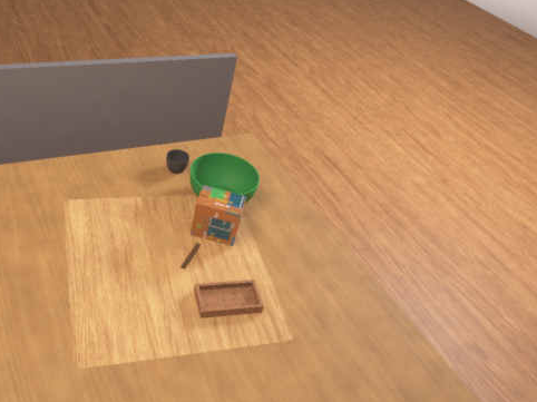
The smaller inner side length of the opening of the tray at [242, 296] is 48 mm.
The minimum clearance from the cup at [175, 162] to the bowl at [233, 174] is 32 mm.
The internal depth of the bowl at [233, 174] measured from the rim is 62 mm.
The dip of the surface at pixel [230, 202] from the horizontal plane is 0°.
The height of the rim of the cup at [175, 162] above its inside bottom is 31 mm.
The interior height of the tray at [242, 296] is 11 mm.
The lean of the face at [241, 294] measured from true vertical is 90°.
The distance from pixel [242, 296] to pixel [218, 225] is 145 mm.
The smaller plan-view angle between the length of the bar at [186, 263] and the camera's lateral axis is 72°.
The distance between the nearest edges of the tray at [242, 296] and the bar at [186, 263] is 48 mm.
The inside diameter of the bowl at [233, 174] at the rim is 137 mm.
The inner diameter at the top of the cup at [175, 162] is 47 mm.
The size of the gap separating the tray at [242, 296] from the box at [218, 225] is 97 mm.
